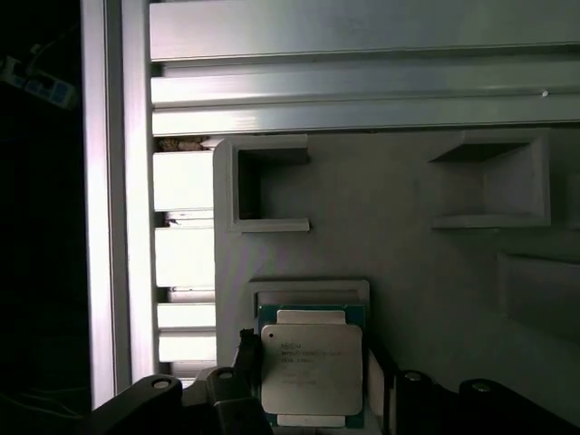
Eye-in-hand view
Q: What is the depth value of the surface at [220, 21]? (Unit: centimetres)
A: 18.9 centimetres
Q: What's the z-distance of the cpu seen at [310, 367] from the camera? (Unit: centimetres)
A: 15.0 centimetres
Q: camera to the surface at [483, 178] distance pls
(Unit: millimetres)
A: 176 millimetres
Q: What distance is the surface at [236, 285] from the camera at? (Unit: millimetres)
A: 181 millimetres
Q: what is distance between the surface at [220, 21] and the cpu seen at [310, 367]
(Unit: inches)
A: 7.0 inches
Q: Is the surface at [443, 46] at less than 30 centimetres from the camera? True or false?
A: true
